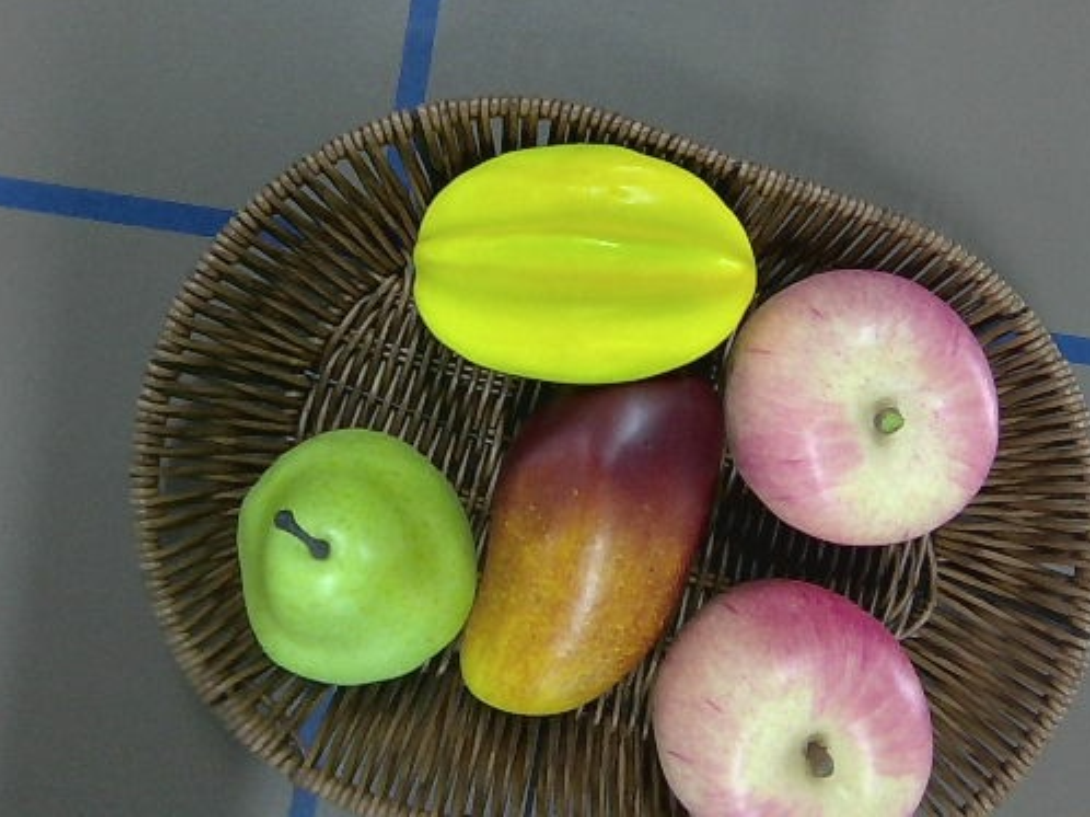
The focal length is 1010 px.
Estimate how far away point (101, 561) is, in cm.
34.4
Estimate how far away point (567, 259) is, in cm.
29.2
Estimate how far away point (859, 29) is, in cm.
36.7
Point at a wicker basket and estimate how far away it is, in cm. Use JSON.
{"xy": [294, 336], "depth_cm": 33.5}
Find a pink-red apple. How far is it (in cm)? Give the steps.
Pixel: (856, 388)
Endpoints: (861, 270), (861, 544)
Size in the image = 544 - 270 = 274 px
Real size ≈ 8.0 cm
Depth = focal length · real size / size in the image = 1010 · 8.0 / 274 = 29.5 cm
